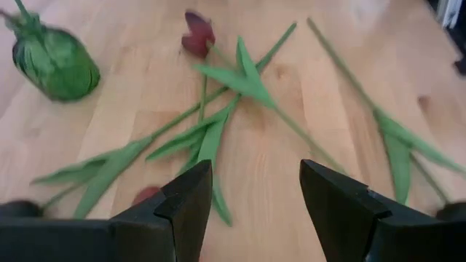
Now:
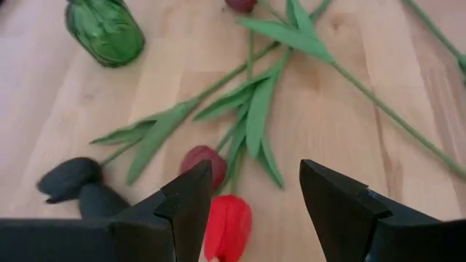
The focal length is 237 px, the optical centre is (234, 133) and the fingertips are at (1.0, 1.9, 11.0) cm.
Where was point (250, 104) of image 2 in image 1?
[201, 144]
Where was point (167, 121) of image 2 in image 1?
[119, 160]
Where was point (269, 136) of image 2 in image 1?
[218, 174]
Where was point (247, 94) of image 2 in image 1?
[198, 135]
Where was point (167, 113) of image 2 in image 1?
[119, 151]
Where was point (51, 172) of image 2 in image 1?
out of view
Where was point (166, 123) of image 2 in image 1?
[117, 161]
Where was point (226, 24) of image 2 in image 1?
[182, 66]
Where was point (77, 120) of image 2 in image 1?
[16, 156]
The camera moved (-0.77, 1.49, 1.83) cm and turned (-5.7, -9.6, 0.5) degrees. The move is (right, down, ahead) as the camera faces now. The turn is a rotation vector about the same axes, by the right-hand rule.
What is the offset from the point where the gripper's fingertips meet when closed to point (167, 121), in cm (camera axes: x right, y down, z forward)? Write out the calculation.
Match in image 1: (119, 160)
Lens distortion: small
Corrected for the turn = (119, 160) rotated by (5.7, 9.6, -0.5) degrees = (165, 136)
Shift in y = 136 − 121 = 15 px
Pixels from centre = 136 − 133 = 3 px
Depth = (focal length × move down − pixels from centre × move ahead) / shift = (237 × 1.49 − 3 × 1.83) / 15 = (353.13 − 5.49) / 15 = 347.64 / 15 = 23.2 cm
Right of the camera = (x − centre x) × depth / focal length = (167 − 234) × 23.2 / 237 = -6.6 cm
Down from the camera = (y − centre y) × depth / focal length = (121 − 133) × 23.2 / 237 = -1.2 cm
Offset = (right, down, depth) − fingertips = (-6.6, -1.2, 23.2) − (1.0, 1.9, 11.0) = (-7.6, -3.1, 12.2) cm
If I closed now, would that point be between the fingertips? no
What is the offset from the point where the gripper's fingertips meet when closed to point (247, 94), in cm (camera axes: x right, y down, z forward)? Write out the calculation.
Match in image 1: (198, 135)
Lens distortion: small
Corrected for the turn = (198, 135) rotated by (5.7, 9.6, -0.5) degrees = (238, 112)
Shift in y = 112 − 94 = 18 px
Pixels from centre = 112 − 133 = -21 px
Depth = (focal length × move down − pixels from centre × move ahead) / shift = (237 × 1.49 − (-21) × 1.83) / 18 = (353.13 − (-38.43)) / 18 = 391.56 / 18 = 21.8 cm
Right of the camera = (x − centre x) × depth / focal length = (247 − 234) × 21.8 / 237 = 1.2 cm
Down from the camera = (y − centre y) × depth / focal length = (94 − 133) × 21.8 / 237 = -3.6 cm
Offset = (right, down, depth) − fingertips = (1.2, -3.6, 21.8) − (1.0, 1.9, 11.0) = (0.2, -5.5, 10.8) cm
If I closed now, would that point be between the fingertips? no
